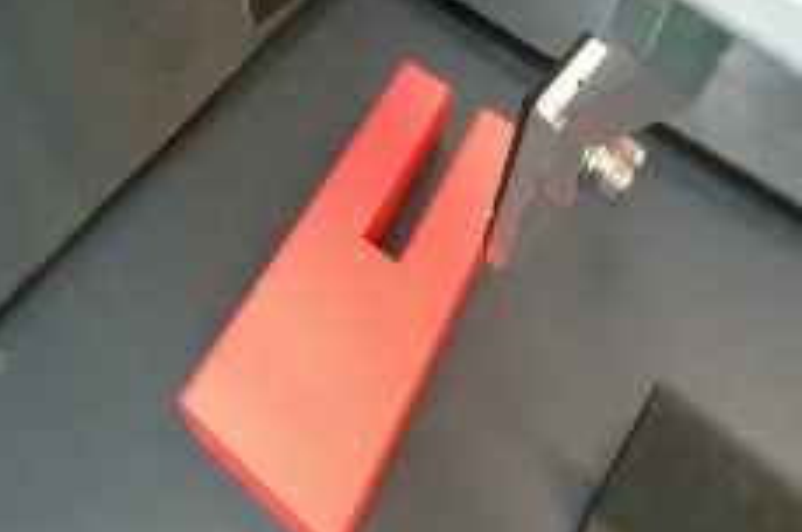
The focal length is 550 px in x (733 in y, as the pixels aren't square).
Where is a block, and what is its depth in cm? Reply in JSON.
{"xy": [316, 376], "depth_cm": 18.4}
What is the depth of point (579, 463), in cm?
19.7
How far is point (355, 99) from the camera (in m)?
0.277
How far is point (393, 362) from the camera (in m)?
0.187
